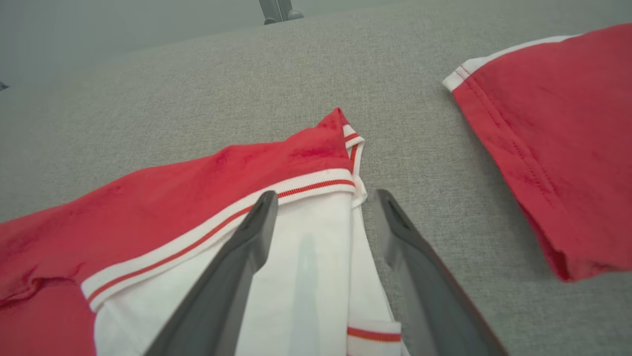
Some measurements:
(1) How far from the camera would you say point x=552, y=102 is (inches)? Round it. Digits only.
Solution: 5
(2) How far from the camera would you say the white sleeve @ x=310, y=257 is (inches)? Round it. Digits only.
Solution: 6
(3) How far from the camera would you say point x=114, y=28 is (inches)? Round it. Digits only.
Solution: 22
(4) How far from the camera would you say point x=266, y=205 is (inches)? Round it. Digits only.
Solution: 4
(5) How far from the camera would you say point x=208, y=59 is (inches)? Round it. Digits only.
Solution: 11
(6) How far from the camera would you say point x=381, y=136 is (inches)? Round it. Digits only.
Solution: 7
